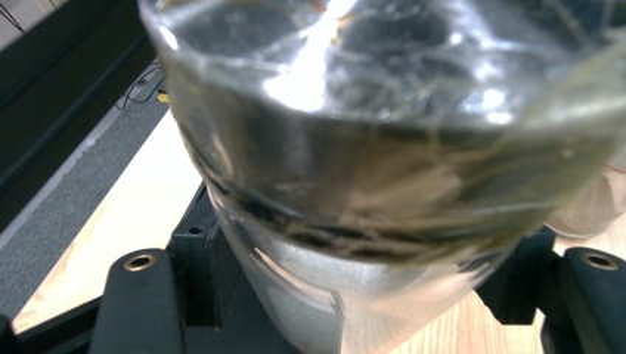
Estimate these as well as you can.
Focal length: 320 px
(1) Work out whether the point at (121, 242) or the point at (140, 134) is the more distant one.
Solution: the point at (140, 134)
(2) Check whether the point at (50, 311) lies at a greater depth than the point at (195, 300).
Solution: yes
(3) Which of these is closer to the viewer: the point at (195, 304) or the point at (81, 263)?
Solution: the point at (195, 304)
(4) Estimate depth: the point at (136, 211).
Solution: 37.4 cm
